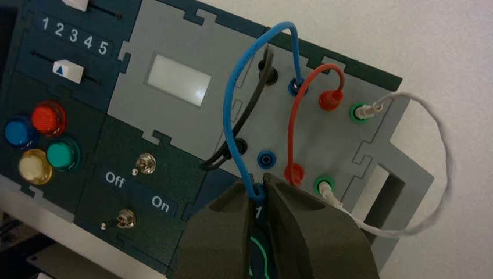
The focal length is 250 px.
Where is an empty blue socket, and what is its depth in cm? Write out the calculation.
Location: (266, 158)
Edges: (259, 153), (273, 166)
Apparent span = √((273 − 259)² + (166 − 153)²) = 19 px
Physical span ≈ 1.4 cm
Depth = focal length × physical span ÷ apparent span = 250 × 1.4 ÷ 19 = 18.4 cm
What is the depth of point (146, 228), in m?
0.211
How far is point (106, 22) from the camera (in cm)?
19.9
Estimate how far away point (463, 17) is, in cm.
22.7
